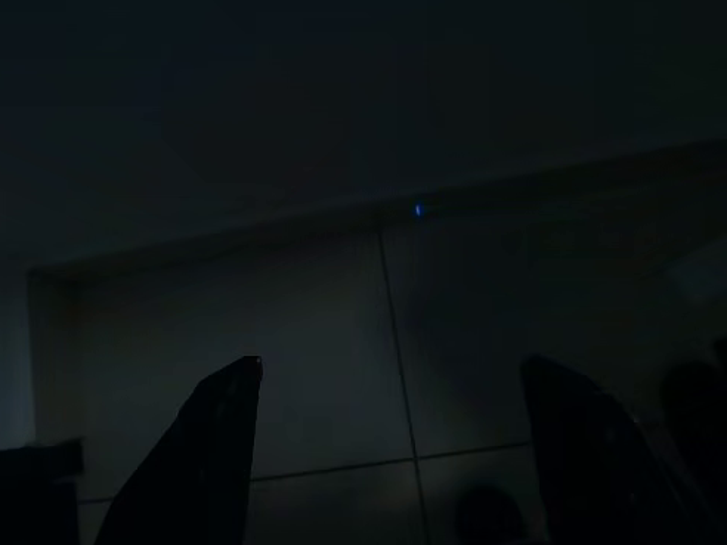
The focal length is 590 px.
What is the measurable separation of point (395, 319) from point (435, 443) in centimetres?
14.4

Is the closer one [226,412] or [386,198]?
[226,412]

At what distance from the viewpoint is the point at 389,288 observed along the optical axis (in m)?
0.69

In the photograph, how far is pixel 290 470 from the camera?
2.145ft

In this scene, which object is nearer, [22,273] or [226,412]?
[226,412]

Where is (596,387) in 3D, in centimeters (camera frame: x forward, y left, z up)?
(9.1, -3.6, -1.8)

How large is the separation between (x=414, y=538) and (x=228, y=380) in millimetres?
599

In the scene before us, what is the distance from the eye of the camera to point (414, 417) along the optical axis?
655 mm

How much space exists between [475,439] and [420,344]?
0.12 metres

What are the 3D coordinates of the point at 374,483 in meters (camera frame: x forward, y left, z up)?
(0.642, -0.012, -0.231)

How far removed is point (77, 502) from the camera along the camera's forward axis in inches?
26.36

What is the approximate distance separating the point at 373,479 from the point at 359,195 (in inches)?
12.04

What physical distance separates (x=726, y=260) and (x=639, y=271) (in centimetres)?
9.2

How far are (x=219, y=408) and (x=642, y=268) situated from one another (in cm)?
66.8

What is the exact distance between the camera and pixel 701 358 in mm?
636

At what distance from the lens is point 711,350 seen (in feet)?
2.09

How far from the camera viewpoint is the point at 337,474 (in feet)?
2.13

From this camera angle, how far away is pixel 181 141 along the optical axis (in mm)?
443

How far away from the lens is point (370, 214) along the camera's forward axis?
0.65 m

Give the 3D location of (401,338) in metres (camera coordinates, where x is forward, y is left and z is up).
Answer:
(0.677, -0.043, -0.075)
